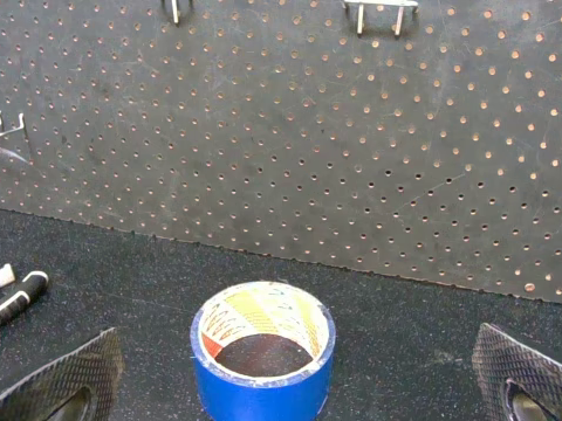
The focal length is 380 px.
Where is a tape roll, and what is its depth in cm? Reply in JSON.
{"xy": [260, 309], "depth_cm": 28.4}
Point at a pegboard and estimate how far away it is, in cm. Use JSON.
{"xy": [447, 156], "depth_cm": 31.6}
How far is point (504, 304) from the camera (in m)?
0.345
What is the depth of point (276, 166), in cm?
35.6
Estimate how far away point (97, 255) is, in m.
0.384
